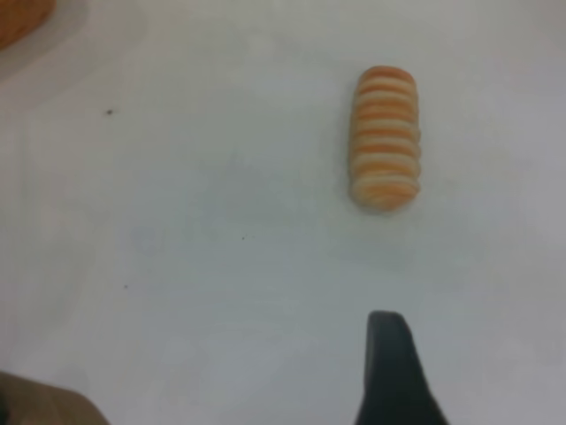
Prompt: Please tell me how long the long bread is. No need to be exact. Tell me briefly.
Response: Best guess, 14 centimetres.

Prompt: How far should the jaws open to grab the long bread? No need to be exact. Tell me briefly.
Response: That'd be about 6 centimetres.

Prompt: please estimate depth for the basket
No need to be exact. Tell me briefly.
Response: About 50 centimetres.

